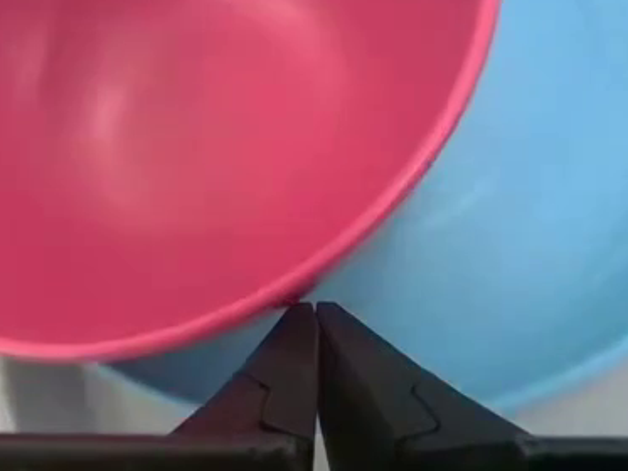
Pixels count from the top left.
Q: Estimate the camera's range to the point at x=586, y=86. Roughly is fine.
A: Approximately 18 centimetres
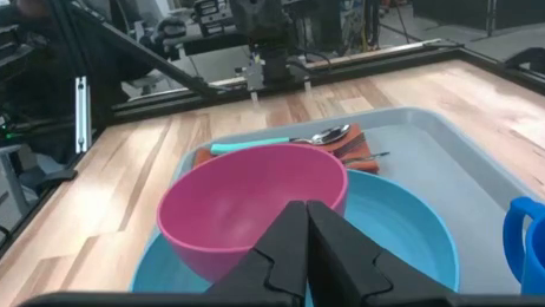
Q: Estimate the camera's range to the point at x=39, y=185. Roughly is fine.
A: Approximately 56 centimetres
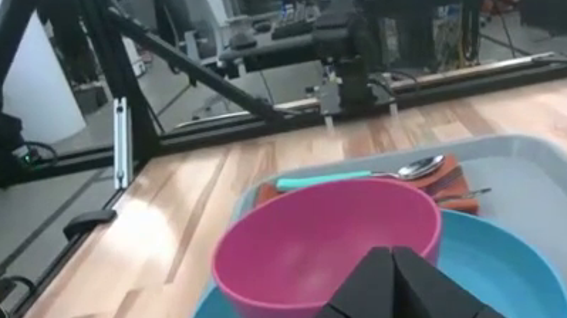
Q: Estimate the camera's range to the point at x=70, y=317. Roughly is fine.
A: Approximately 43 centimetres
